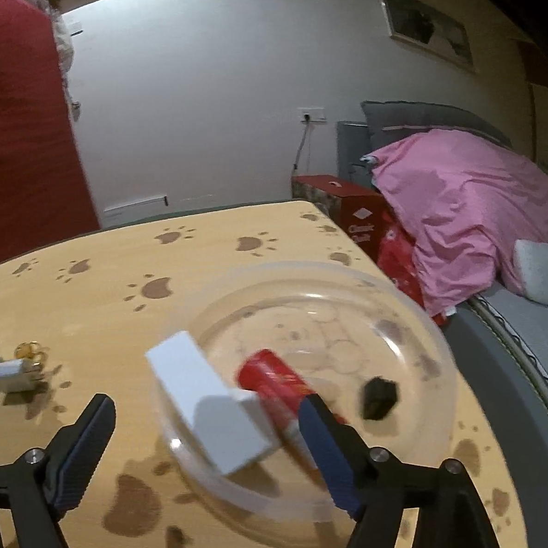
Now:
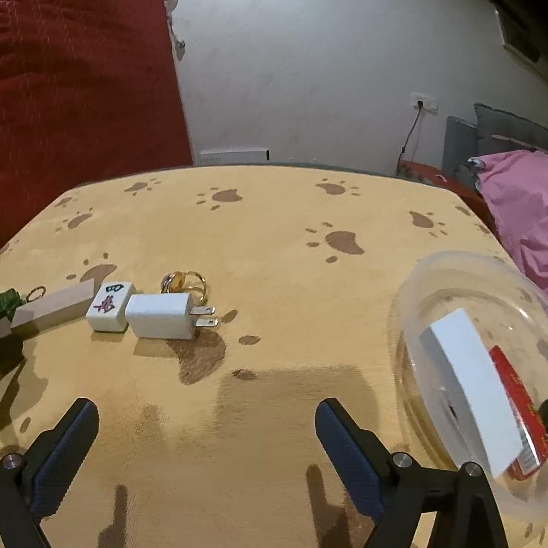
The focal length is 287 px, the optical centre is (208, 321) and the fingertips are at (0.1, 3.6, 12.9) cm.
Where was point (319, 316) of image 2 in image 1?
[115, 358]
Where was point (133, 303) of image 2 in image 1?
out of view
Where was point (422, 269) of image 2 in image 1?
[206, 295]
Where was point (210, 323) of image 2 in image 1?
[41, 377]
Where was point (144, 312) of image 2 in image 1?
[4, 375]
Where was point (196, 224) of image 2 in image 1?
[52, 298]
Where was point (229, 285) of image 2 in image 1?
[61, 346]
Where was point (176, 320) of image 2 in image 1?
[21, 378]
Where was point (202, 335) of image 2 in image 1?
[40, 385]
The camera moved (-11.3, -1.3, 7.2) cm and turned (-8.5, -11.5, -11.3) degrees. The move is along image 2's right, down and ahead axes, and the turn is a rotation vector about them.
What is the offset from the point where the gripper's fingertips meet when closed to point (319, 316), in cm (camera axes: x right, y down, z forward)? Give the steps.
Match in image 1: (115, 358)
Lens distortion: too large to triangulate
Depth ≈ 19.2 cm
Right of the camera ≈ 7.9 cm
Down from the camera ≈ -0.4 cm
Offset = (right, down, depth) - fingertips = (7.9, -0.4, 19.2) - (0.1, 3.6, 12.9) = (7.8, -4.0, 6.3) cm
Is that point where the fingertips would close? no
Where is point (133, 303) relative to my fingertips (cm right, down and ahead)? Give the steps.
Match in image 1: out of view, so can't triangulate
Depth ≈ 18.5 cm
Right of the camera = (x - centre x) × depth / focal length = (133 - 208) × 18.5 / 287 = -4.8 cm
Down from the camera = (y - centre y) × depth / focal length = (303 - 321) × 18.5 / 287 = -1.2 cm
Offset = (right, down, depth) - fingertips = (-4.8, -1.2, 18.5) - (0.1, 3.6, 12.9) = (-4.9, -4.8, 5.6) cm
Is that point where the fingertips would close? no
